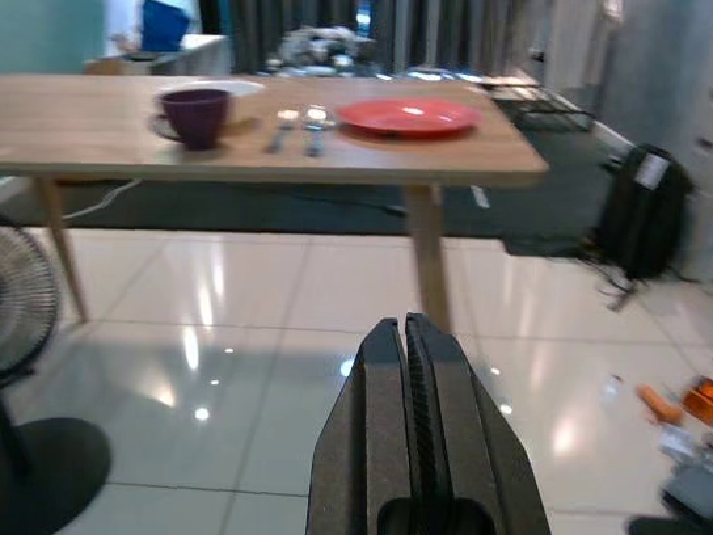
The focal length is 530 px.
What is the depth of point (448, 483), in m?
0.067
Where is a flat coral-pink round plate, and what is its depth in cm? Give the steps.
Position in the image: (409, 116)
Edges: (340, 119), (479, 119)
Size in the image = 479 − 340 = 139 px
True size ≈ 19.3 cm
Depth = focal length × true size ÷ size in the image = 530 × 19.3 ÷ 139 = 73.6 cm
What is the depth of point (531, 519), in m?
0.067
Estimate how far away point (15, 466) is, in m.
1.015
